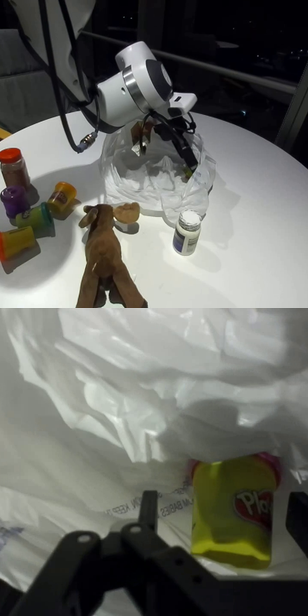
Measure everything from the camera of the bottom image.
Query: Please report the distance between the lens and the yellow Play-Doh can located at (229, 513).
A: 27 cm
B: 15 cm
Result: B
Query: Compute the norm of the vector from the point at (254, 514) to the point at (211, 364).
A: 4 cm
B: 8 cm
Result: B
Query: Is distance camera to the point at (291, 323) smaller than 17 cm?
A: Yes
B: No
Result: A
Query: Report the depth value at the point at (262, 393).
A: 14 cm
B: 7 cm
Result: A
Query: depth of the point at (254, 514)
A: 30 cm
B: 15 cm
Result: B
